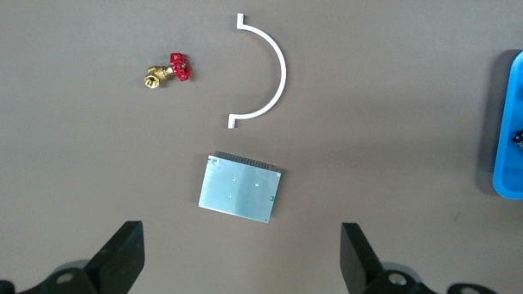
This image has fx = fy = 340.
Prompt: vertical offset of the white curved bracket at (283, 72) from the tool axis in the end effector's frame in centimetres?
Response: 10 cm up.

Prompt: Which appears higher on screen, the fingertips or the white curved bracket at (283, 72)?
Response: The white curved bracket at (283, 72).

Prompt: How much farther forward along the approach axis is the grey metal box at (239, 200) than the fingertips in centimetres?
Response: Approximately 42 cm.

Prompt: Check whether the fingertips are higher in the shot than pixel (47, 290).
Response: Yes.

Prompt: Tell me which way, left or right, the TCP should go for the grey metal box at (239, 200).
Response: Left.

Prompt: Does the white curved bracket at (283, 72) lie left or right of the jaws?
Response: Right.

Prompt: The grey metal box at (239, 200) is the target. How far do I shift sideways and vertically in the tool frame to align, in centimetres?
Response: 3 cm left, then 13 cm down.

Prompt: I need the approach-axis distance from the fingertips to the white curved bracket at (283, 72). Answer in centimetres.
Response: Approximately 42 cm.

